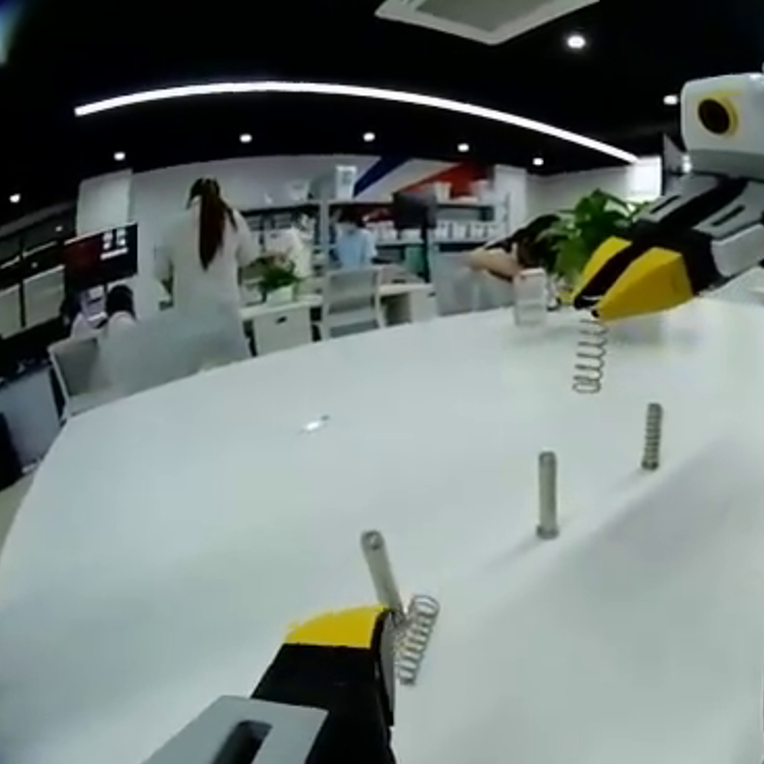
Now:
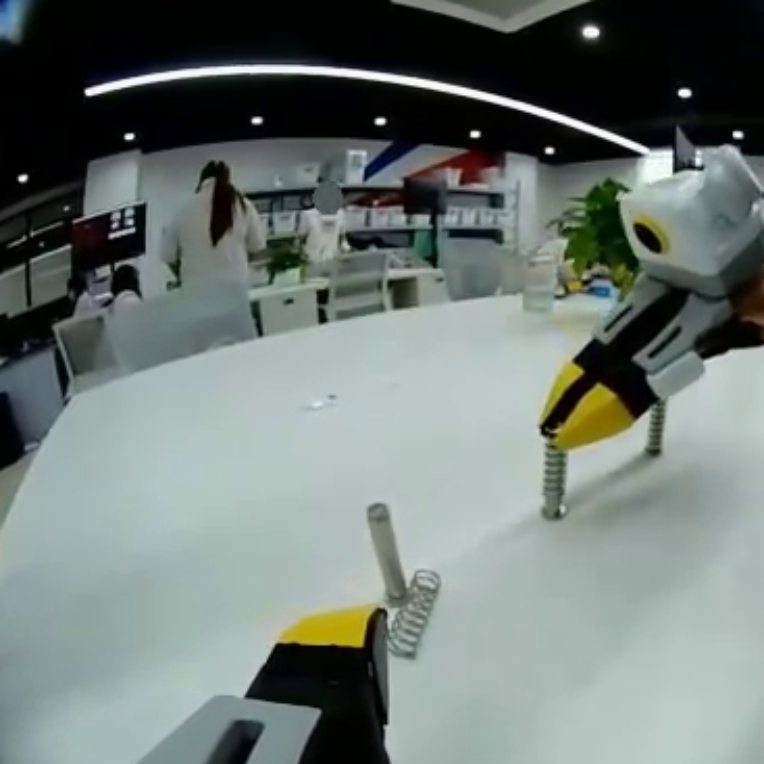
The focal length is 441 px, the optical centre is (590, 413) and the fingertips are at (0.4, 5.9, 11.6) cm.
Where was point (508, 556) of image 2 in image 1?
[506, 577]
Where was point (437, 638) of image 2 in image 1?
[436, 662]
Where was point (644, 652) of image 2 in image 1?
[643, 668]
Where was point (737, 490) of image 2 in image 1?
[737, 497]
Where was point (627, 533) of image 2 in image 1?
[625, 548]
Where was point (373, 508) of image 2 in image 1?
[367, 536]
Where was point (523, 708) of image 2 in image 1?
[524, 730]
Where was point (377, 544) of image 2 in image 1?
[373, 570]
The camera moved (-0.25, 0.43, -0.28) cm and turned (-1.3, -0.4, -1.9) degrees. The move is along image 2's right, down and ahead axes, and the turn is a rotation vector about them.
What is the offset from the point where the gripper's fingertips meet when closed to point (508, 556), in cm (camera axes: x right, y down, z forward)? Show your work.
Match in image 1: (506, 577)
Lens distortion: small
Without the rotation = (506, 577) rotated by (1.3, 0.4, 1.9) degrees = (505, 563)
Shift in y = 563 − 556 = 7 px, too small to triangulate
Depth ≈ 25.1 cm
Right of the camera ≈ -4.9 cm
Down from the camera ≈ 8.6 cm
Offset = (right, down, depth) − fingertips = (-4.9, 8.6, 25.1) − (0.4, 5.9, 11.6) = (-5.3, 2.7, 13.5) cm
If I closed now, would that point be between the fingertips? no
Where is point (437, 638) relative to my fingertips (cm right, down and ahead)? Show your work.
Match in image 1: (436, 662)
Lens distortion: too large to triangulate
Depth ≈ 18.7 cm
Right of the camera ≈ -7.5 cm
Down from the camera ≈ 11.0 cm
Offset = (right, down, depth) − fingertips = (-7.5, 11.0, 18.7) − (0.4, 5.9, 11.6) = (-7.9, 5.1, 7.1) cm
If I closed now, would that point be between the fingertips? no
